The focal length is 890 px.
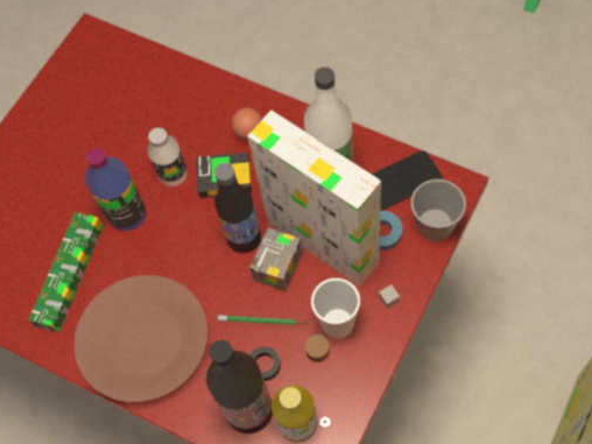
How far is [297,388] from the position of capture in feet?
4.232

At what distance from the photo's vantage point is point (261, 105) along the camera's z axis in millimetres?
1651

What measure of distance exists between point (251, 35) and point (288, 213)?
1.376 meters

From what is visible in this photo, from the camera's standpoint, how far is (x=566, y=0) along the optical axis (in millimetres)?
2663

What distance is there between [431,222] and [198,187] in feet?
1.339

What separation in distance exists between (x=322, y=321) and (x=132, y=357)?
32.6cm

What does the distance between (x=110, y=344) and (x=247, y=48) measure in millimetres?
1411

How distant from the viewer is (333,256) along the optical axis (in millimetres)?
1445

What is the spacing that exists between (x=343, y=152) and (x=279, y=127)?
0.186 meters

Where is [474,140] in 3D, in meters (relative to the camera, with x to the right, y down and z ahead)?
(0.502, -0.229, 2.471)

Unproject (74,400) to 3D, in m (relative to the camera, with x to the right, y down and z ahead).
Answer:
(-0.550, 0.443, 2.226)

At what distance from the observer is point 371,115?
253.1 centimetres

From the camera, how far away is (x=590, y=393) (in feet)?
5.732

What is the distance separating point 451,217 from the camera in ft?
4.950

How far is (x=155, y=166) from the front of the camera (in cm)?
153.6

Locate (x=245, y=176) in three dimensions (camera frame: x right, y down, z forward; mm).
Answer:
(-88, -79, 1557)

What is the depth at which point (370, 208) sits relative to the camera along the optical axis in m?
1.267
